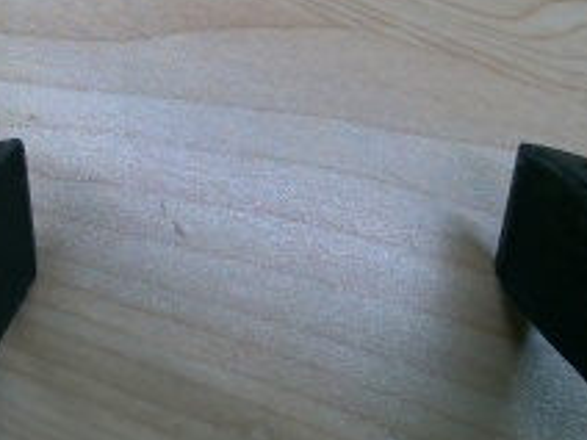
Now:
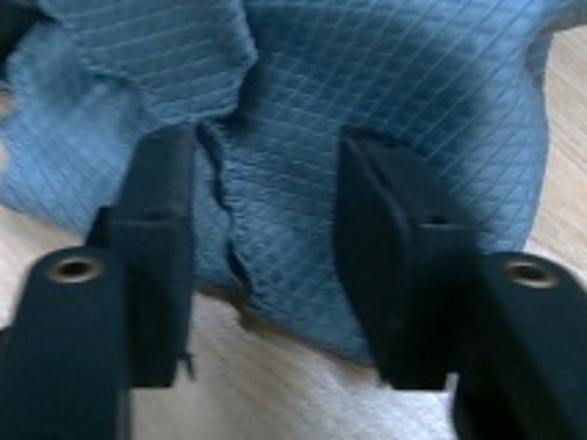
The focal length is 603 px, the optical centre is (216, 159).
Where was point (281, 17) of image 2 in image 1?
out of view
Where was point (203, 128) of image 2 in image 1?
out of view
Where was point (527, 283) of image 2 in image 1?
on the gripper
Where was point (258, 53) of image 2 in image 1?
out of view
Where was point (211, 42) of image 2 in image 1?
out of view
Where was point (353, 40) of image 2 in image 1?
out of view
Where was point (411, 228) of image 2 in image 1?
on the gripper
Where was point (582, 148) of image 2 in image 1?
out of view
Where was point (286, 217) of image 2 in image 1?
out of view
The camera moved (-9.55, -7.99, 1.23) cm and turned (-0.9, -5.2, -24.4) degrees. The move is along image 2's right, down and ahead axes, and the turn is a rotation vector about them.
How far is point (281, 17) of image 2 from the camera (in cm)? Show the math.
Same point in image 1: out of view, so can't triangulate
Depth by eye ≈ 8.9 cm
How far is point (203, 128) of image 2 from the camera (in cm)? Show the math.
Same point in image 1: out of view, so can't triangulate
Depth by eye ≈ 10.0 cm
